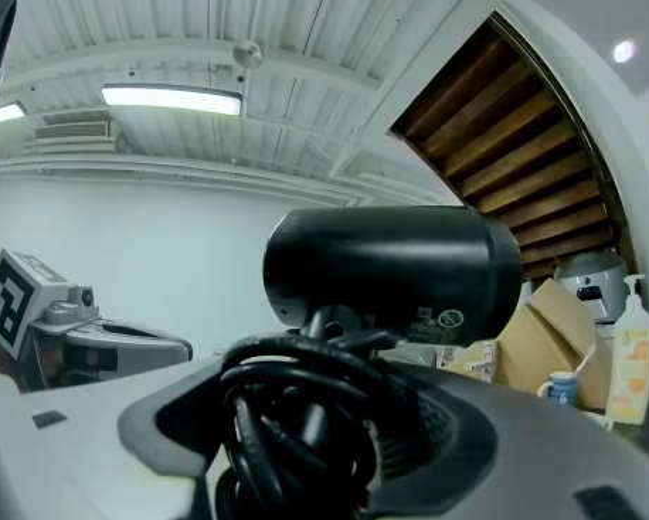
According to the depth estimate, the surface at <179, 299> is seven feet from the camera.
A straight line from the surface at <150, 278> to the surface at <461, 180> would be twelve feet long.
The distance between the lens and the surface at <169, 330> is seven feet.
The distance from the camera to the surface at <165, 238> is seven feet.
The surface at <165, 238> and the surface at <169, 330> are four feet apart.
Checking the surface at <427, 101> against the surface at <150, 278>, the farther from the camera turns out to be the surface at <150, 278>.
